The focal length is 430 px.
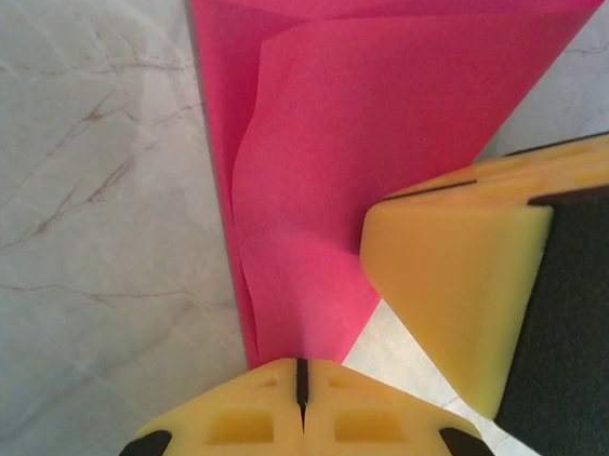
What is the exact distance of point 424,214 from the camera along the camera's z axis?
2.83 inches

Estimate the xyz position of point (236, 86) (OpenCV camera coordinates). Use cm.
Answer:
(-1.1, -2.4, 7.0)

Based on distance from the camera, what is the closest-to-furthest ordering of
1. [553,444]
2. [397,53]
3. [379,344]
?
[553,444] → [397,53] → [379,344]

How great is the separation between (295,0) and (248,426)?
0.072 meters

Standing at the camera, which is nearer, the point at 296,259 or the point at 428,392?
the point at 296,259

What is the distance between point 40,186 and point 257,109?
0.036 m

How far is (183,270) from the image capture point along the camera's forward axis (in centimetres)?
7.6

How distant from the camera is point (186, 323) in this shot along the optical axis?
7.9 centimetres

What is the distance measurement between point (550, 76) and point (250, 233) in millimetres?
93

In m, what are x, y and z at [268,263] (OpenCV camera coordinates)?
(-0.007, 0.007, 0.082)

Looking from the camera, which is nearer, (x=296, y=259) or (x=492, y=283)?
(x=492, y=283)

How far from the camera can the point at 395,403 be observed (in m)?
0.070

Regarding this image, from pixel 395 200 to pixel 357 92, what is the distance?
0.073 feet

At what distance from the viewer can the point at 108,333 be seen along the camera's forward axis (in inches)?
2.82

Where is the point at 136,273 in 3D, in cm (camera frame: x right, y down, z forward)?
(-2.8, 0.8, 7.1)

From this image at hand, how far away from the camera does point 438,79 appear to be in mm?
89

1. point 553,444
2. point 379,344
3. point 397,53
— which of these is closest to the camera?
point 553,444

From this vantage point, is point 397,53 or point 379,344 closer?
point 397,53

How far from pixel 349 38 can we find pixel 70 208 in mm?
55

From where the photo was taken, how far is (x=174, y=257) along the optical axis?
7.4cm

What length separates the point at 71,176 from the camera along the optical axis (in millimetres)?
62

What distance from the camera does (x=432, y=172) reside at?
0.315 ft
